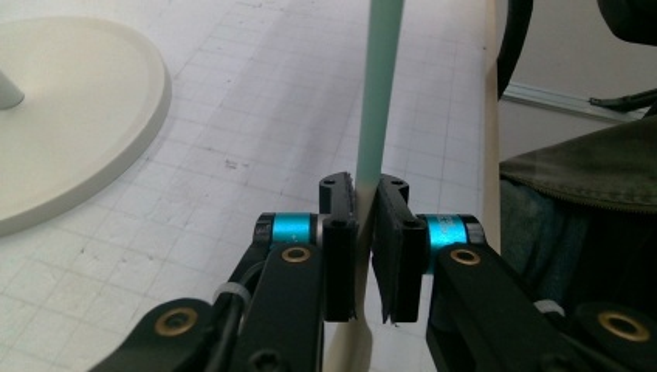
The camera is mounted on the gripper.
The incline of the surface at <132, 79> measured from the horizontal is 0 degrees.
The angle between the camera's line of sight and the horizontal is 57 degrees.
